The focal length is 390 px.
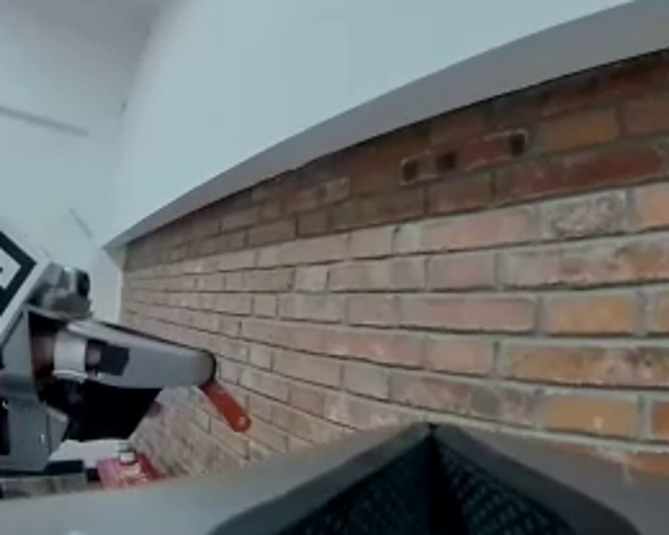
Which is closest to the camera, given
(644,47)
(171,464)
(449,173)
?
(644,47)

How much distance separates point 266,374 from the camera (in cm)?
91.4

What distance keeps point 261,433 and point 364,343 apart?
424mm

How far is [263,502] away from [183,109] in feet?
4.568

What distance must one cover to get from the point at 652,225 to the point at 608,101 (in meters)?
0.169

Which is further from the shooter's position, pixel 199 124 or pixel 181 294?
pixel 181 294

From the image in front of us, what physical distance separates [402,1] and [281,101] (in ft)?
0.998

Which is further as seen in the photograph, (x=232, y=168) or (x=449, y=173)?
(x=232, y=168)

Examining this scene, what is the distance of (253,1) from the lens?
0.956m

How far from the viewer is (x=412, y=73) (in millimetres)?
449

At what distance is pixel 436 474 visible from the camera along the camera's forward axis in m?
0.102

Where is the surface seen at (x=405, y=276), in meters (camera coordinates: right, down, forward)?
(0.110, 0.015, 0.608)

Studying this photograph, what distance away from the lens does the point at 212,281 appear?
4.008 ft

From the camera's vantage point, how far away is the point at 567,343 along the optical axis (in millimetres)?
395

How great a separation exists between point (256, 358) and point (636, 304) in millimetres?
824

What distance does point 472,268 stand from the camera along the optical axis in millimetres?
511

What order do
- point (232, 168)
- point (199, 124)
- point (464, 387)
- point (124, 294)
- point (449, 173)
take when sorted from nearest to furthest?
point (464, 387), point (449, 173), point (232, 168), point (199, 124), point (124, 294)

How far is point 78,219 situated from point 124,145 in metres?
0.561

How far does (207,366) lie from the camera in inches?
11.16

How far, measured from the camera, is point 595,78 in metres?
0.383

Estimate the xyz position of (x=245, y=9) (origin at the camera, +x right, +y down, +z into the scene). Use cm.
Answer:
(-28.2, -71.3, 98.7)

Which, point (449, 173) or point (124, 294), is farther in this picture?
point (124, 294)

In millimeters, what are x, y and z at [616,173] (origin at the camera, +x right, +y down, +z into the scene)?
(321, -108, 362)
